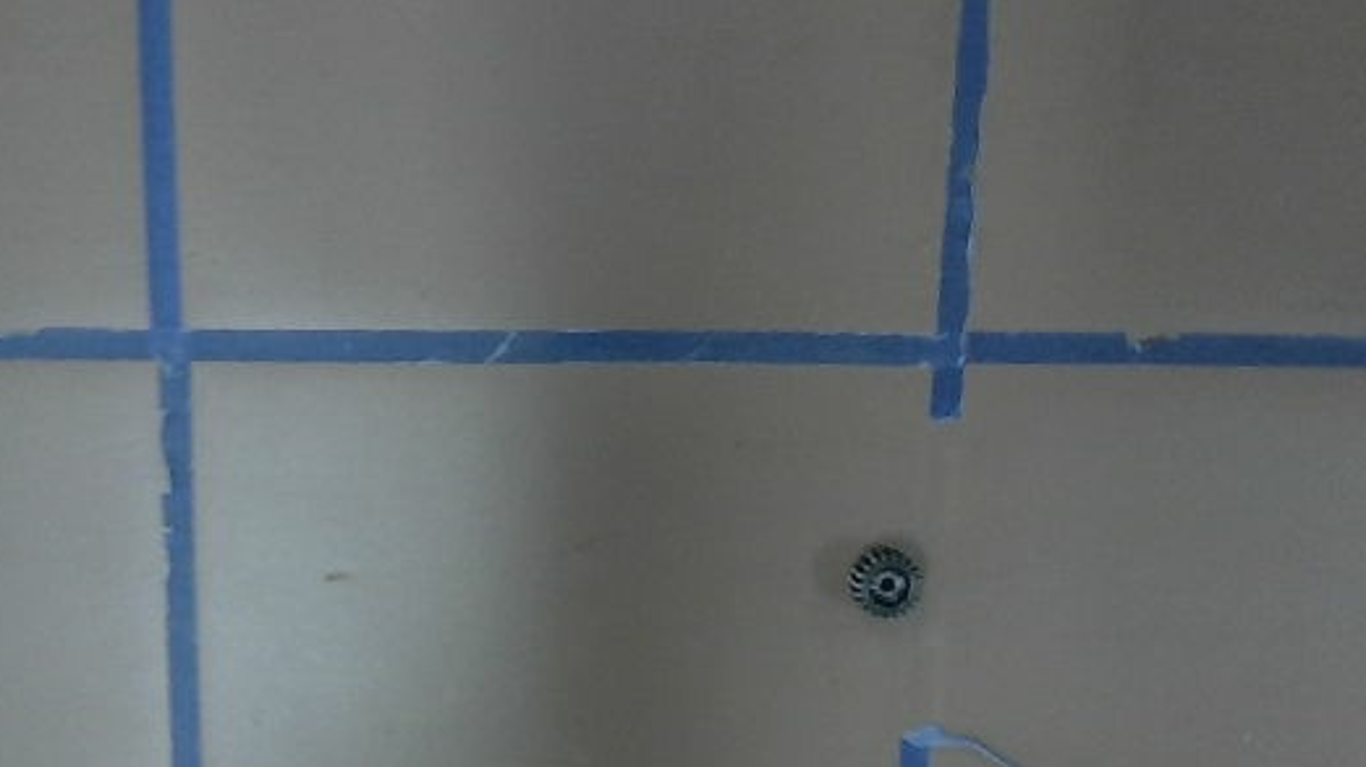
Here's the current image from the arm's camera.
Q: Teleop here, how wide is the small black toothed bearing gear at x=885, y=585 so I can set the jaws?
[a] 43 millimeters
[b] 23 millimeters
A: [b] 23 millimeters
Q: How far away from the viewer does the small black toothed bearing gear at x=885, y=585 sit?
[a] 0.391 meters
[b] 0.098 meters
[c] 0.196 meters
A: [a] 0.391 meters
